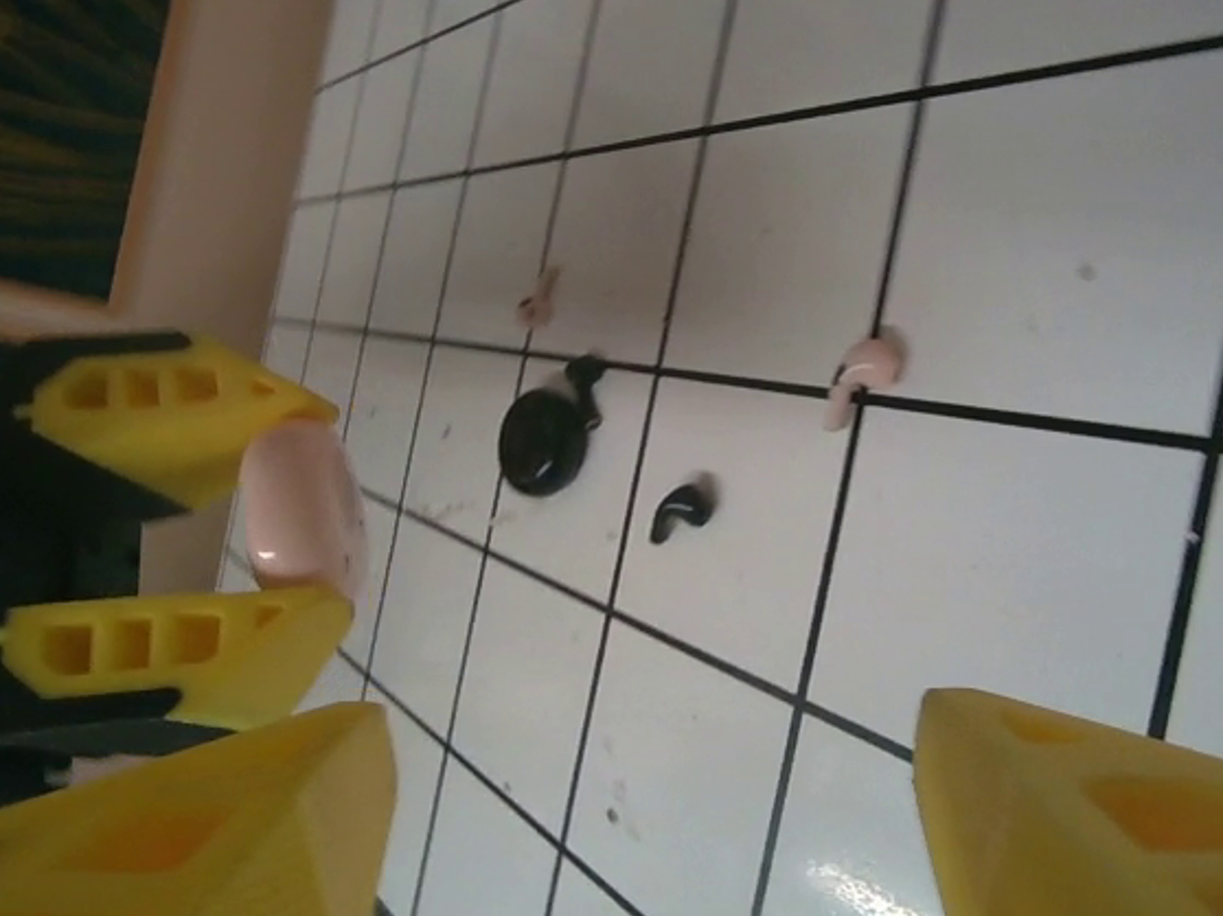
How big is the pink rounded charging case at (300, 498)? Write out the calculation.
Real size ~ 3.8 cm
Edge pixels: (291, 421), (311, 580)
Size in the image = sqrt((311 - 291)**2 + (580 - 421)**2) = 160 px
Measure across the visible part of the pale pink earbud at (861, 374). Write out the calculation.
Real size ~ 2.9 cm
Edge pixels: (827, 408), (895, 343)
Size in the image = sqrt((895 - 827)**2 + (408 - 343)**2) = 94 px
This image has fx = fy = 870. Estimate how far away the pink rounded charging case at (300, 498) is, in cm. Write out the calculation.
Depth = focal length * real size / size in the image = 870 * 3.8 / 160 = 20.7 cm
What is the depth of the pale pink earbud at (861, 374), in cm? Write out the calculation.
Depth = focal length * real size / size in the image = 870 * 2.9 / 94 = 26.8 cm
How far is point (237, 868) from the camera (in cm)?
6.1
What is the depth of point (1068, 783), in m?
0.07
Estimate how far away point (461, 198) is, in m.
0.51
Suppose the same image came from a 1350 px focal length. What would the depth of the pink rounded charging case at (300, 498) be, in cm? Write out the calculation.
Depth = focal length * real size / size in the image = 1350 * 3.8 / 160 = 32.1 cm
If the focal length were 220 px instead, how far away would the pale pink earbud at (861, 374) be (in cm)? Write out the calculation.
Depth = focal length * real size / size in the image = 220 * 2.9 / 94 = 6.8 cm
